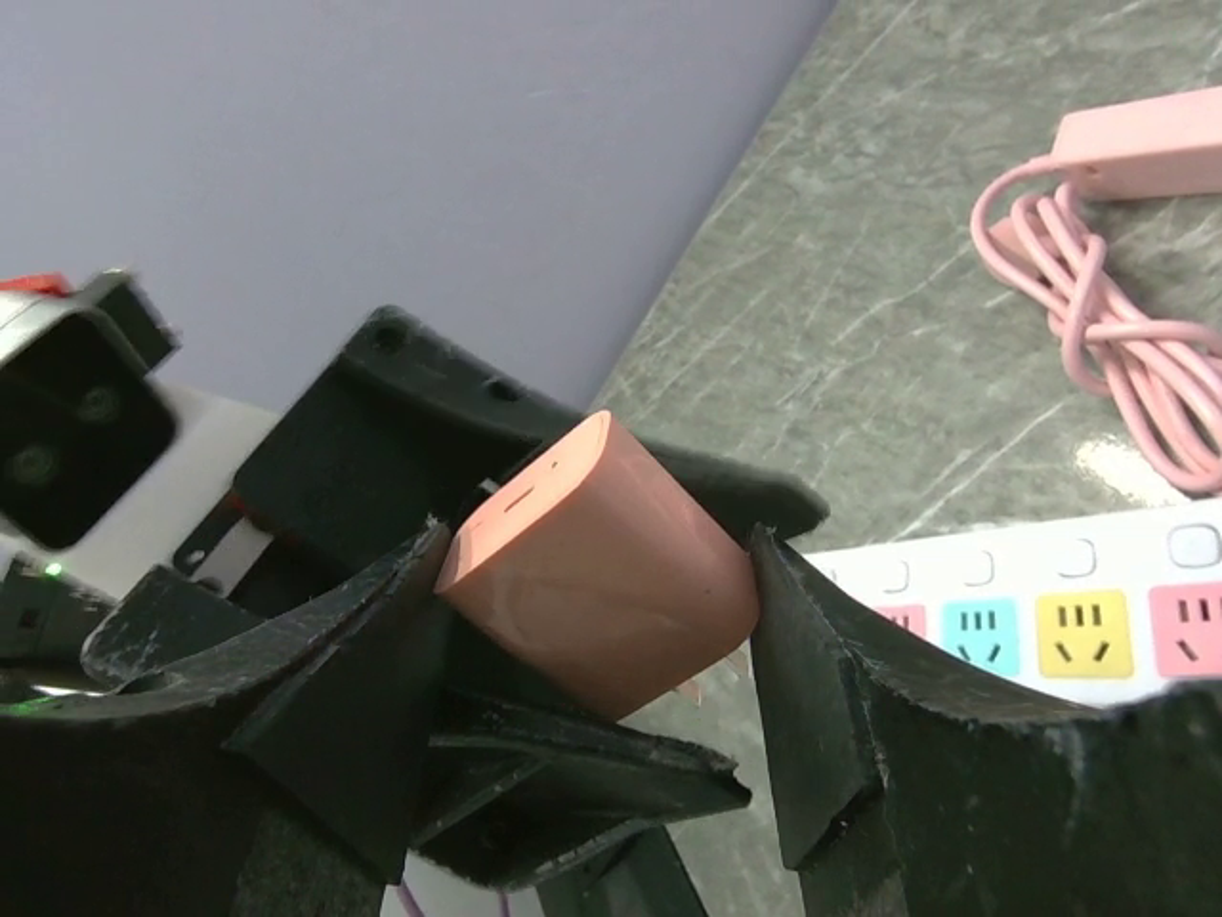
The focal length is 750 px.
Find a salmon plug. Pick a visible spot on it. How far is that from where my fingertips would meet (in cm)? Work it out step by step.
Where the fingertips would meet: pixel (598, 547), depth ≈ 14.9 cm
Salmon plug: pixel (602, 572), depth ≈ 12.3 cm
Forward = object depth - fingertip depth = 12.3 - 14.9 = -2.6 cm
Right of the fingertips ≈ 0.2 cm
Down from the fingertips ≈ 0.1 cm
Straight-line distance = sqrt(forward^2 + right^2 + down^2) = sqrt((-2.6)^2 + 0.2^2 + 0.1^2) = 2.6 cm
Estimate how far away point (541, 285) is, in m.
0.70
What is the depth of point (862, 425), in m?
0.46
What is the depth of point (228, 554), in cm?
17.0
